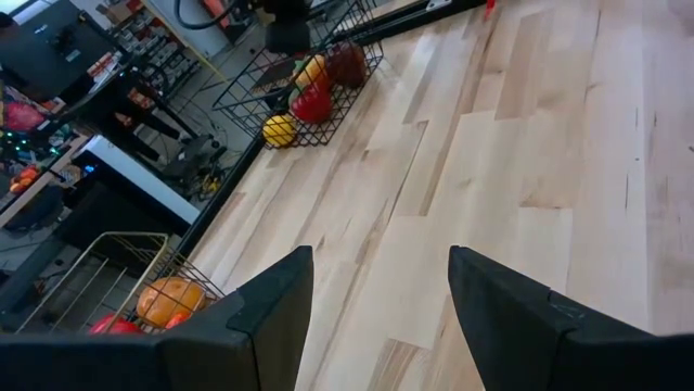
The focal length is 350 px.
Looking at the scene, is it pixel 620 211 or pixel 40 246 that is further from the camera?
pixel 40 246

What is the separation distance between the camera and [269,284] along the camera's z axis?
0.08m

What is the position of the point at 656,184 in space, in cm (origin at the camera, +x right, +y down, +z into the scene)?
(23.5, -1.1, 26.7)

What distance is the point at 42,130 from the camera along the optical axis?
2797 millimetres

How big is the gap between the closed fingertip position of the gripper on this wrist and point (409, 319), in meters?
0.22

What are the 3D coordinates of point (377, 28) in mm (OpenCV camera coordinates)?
(57, -351, 723)

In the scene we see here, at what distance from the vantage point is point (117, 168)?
1.62 metres

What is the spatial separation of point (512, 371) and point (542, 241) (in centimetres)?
24.6

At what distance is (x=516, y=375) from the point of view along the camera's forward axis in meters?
0.07

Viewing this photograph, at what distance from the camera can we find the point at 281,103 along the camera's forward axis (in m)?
0.76

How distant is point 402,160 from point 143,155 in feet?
12.12

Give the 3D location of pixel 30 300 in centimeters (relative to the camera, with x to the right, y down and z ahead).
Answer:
(-254.0, 80.5, 276.5)

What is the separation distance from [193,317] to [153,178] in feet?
6.45

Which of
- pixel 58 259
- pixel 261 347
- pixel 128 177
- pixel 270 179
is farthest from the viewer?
pixel 58 259

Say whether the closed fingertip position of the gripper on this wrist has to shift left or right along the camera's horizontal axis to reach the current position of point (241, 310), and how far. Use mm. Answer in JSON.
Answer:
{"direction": "left", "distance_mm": 31}

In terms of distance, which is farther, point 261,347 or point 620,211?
point 620,211

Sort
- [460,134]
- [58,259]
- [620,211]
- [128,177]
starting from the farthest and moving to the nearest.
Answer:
1. [58,259]
2. [128,177]
3. [460,134]
4. [620,211]

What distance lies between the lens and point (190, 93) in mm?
4863

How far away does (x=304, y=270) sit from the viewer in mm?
90

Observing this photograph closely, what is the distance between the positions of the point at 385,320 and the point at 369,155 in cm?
24.3

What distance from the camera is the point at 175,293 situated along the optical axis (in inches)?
17.45

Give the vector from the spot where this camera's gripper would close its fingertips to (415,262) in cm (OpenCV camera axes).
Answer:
(5.3, 4.2, 22.9)

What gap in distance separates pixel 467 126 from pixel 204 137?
11.519ft

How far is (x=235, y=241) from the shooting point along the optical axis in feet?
1.75

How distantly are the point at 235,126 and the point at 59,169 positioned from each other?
1.52 m

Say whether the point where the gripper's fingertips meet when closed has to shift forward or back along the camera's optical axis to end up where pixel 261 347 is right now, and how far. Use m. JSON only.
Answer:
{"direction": "back", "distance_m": 0.047}

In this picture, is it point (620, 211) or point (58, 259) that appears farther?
point (58, 259)
